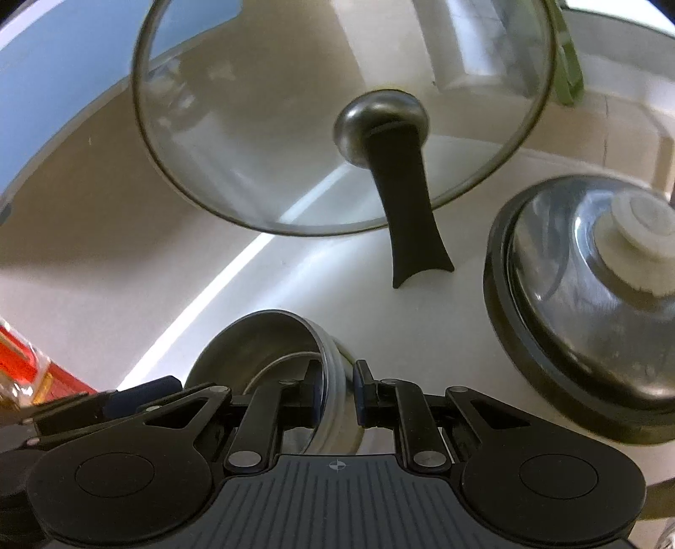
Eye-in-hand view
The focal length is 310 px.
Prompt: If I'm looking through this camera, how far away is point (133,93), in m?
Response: Around 0.138 m

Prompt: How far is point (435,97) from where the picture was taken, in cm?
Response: Around 29.5 cm

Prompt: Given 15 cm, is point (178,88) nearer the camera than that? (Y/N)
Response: N

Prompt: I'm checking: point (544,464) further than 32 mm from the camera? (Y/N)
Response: Y

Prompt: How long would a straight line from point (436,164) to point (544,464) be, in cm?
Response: Around 36.1 cm

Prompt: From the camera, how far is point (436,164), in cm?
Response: Around 34.3 cm

